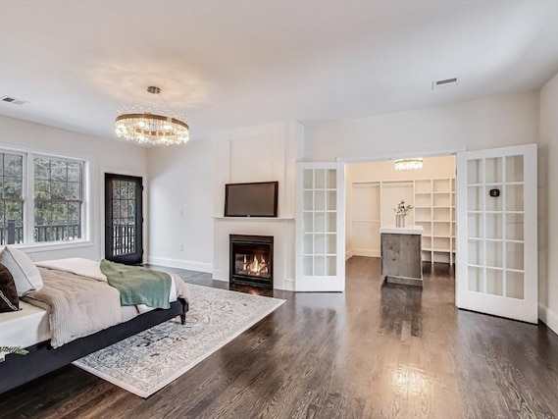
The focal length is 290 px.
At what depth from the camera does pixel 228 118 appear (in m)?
4.64

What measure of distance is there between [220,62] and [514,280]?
419 centimetres

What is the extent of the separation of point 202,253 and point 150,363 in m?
3.71

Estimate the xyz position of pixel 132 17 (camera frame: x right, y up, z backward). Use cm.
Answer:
(-113, 149, -220)

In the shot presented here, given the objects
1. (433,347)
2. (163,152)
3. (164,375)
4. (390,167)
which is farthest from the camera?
(390,167)

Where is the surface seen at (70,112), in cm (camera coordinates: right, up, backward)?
(-320, 148, -431)

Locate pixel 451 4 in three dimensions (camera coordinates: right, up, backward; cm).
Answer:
(124, 147, -216)

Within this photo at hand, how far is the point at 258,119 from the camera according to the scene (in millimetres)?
4708

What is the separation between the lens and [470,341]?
116 inches

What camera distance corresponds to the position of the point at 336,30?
2.44 meters

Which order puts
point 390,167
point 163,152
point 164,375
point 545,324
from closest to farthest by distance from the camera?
point 164,375 < point 545,324 < point 163,152 < point 390,167

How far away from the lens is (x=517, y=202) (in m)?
3.63

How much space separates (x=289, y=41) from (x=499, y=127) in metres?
3.08

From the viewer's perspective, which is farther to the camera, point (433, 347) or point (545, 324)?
point (545, 324)

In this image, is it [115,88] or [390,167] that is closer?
[115,88]

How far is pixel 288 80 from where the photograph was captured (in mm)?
3344

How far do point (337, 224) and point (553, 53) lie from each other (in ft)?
9.98

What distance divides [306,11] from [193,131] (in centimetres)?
368

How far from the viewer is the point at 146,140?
12.4ft

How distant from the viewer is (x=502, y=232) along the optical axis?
371 centimetres

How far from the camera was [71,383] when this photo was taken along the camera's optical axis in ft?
6.87

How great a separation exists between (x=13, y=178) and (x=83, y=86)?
8.71 ft

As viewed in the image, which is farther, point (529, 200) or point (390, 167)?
point (390, 167)
